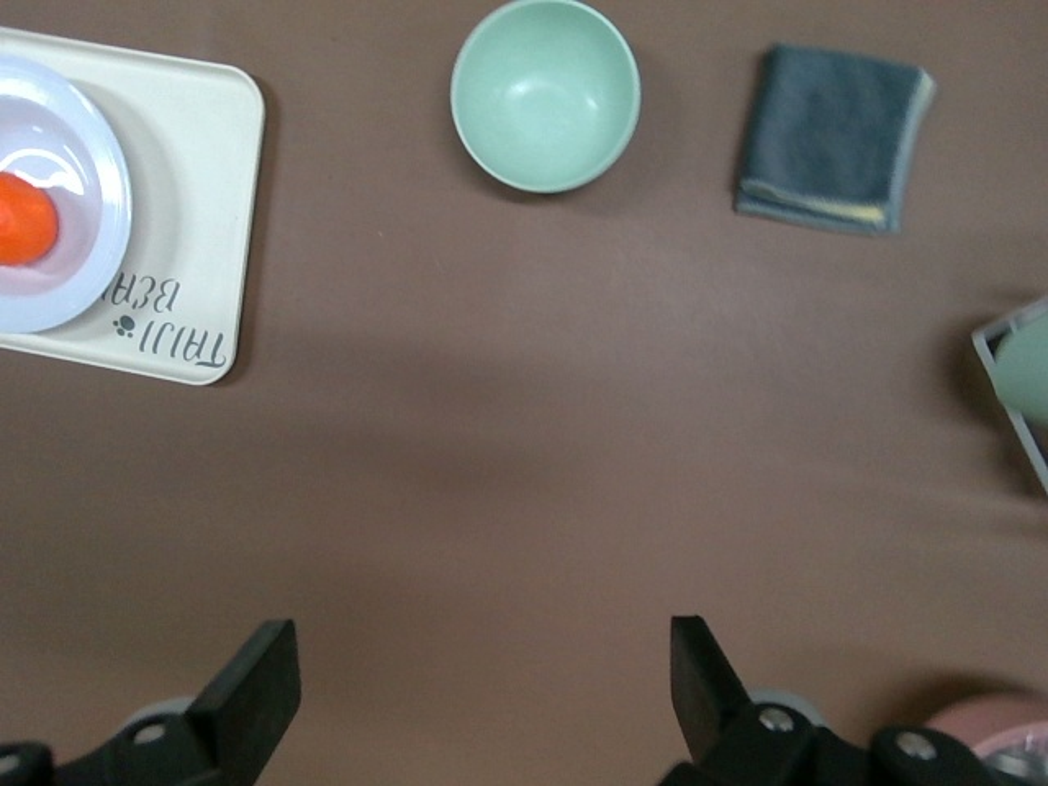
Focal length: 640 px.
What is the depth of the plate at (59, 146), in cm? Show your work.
True size ≈ 19.7 cm
Edge pixels: (65, 79), (65, 321)
Apparent size = 321 − 79 = 242 px
Depth = focal length × true size ÷ apparent size = 640 × 19.7 ÷ 242 = 52.1 cm
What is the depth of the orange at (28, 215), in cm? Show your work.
True size ≈ 6.4 cm
Edge pixels: (28, 184), (28, 262)
Apparent size = 262 − 184 = 78 px
Depth = focal length × true size ÷ apparent size = 640 × 6.4 ÷ 78 = 52.5 cm
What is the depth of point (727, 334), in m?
0.51
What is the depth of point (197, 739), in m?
0.10
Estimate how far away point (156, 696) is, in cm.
59.1
